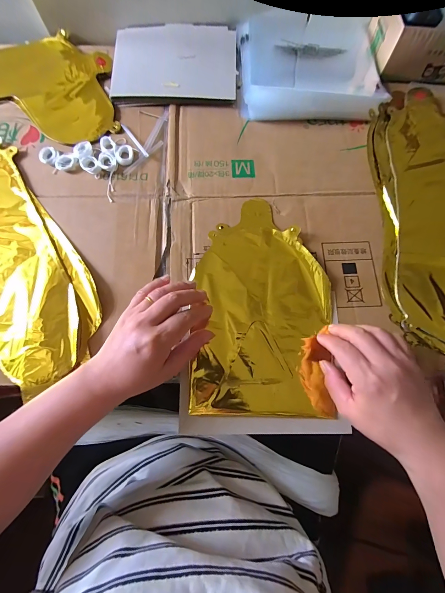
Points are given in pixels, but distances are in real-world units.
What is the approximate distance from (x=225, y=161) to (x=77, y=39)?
1.360 feet

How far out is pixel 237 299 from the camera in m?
0.33

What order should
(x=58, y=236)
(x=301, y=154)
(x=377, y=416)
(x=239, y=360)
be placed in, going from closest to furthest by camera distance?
(x=377, y=416)
(x=239, y=360)
(x=58, y=236)
(x=301, y=154)

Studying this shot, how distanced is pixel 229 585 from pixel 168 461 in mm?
173

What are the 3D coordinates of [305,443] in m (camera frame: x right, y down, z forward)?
(0.126, 0.224, 0.405)

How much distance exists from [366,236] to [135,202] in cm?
32.4

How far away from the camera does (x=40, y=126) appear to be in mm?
417

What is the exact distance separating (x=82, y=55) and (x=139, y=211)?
1.116ft

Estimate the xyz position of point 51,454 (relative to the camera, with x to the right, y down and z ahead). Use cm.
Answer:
(-15.6, 14.4, 24.3)

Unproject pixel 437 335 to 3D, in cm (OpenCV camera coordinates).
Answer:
(26.2, 4.8, 32.4)

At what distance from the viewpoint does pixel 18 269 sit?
0.34 metres

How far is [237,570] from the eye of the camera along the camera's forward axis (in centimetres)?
21.1

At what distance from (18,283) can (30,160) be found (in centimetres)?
20.1

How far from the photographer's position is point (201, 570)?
0.20 meters

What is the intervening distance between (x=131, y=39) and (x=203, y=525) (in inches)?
28.54

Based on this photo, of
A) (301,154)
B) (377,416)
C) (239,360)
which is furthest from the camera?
(301,154)

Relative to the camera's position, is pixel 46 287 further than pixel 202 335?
Yes

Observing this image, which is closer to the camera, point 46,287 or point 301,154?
point 46,287

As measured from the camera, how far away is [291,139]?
41.6 centimetres

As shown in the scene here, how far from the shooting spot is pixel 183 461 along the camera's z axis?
13.80 inches

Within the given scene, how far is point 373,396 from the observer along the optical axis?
0.24 m

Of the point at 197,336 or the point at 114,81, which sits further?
the point at 114,81

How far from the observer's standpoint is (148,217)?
36.8 cm
